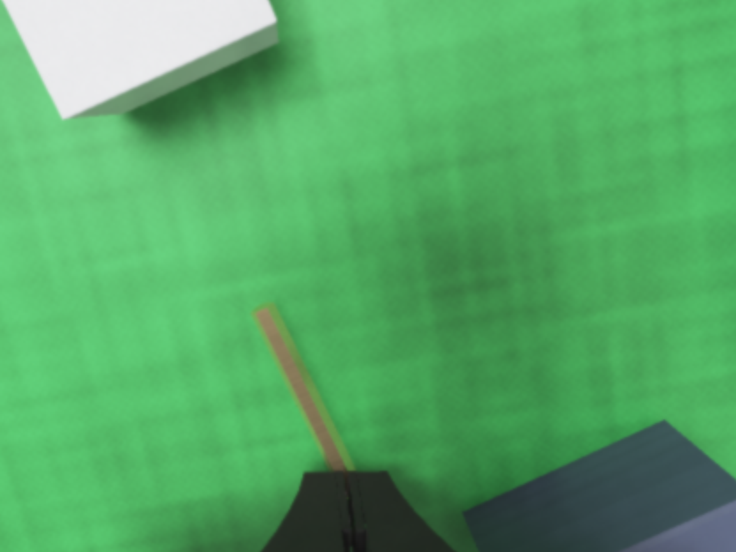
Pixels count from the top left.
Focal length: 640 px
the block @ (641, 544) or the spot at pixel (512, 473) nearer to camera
The block @ (641, 544).
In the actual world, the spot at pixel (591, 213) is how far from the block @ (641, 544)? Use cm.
Approximately 6.4cm.
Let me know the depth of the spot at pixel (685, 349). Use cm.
Approximately 15.2cm.
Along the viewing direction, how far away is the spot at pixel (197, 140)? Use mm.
Approximately 126mm.
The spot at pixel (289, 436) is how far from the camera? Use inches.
Approximately 5.7in.
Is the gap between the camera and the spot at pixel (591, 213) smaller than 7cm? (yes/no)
No.
